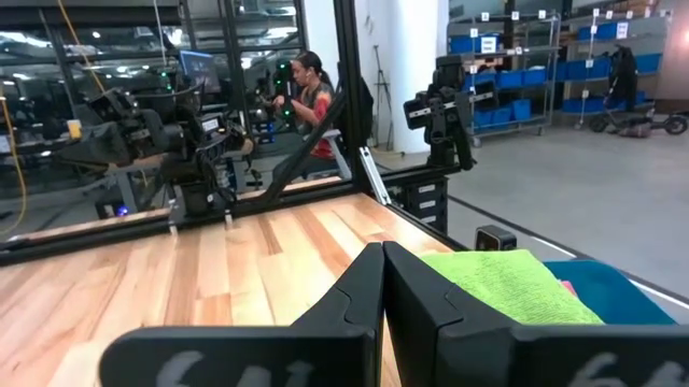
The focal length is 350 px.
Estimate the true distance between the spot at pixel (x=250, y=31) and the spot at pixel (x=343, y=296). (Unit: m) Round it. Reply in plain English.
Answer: Somewhere around 4.3 metres.
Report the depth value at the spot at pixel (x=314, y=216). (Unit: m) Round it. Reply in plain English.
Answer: Maybe 0.7 metres.
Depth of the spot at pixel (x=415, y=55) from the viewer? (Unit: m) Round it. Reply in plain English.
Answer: It's roughly 3.9 metres from the lens.
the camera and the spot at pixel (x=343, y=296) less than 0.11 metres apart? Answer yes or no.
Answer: Yes.
